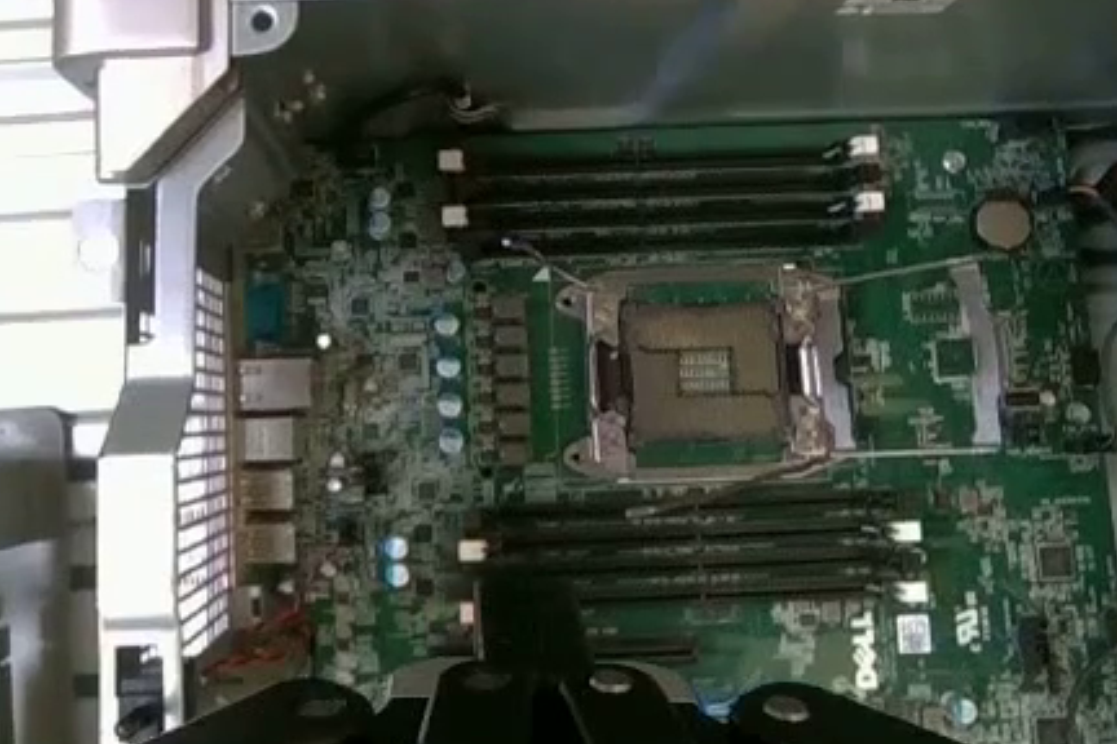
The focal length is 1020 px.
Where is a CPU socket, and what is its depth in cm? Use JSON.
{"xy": [712, 360], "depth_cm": 36.5}
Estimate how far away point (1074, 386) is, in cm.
36.2
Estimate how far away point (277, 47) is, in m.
0.234
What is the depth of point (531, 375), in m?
0.366
